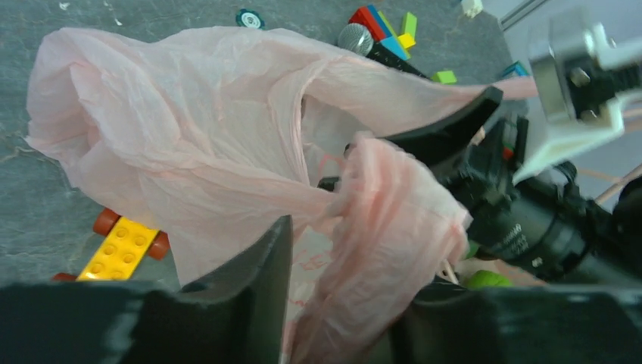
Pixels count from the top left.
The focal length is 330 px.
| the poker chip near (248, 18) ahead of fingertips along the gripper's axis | 14.9 in. |
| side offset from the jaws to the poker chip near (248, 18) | Left: 4.1 in. |
